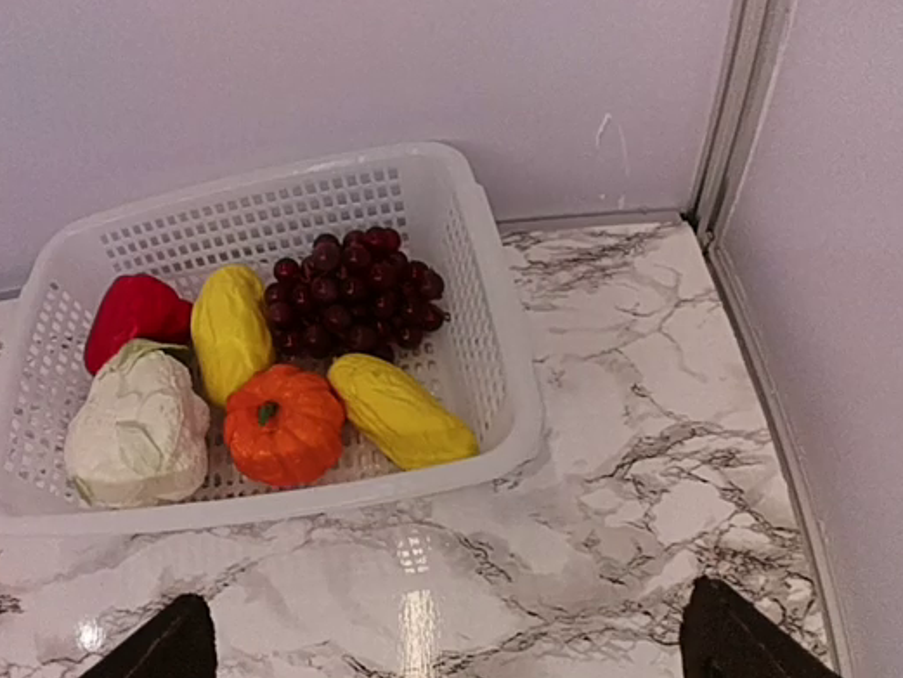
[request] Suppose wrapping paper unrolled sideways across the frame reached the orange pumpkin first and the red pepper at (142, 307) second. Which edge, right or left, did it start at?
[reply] right
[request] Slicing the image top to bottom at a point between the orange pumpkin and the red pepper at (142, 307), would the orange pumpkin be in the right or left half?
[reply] right
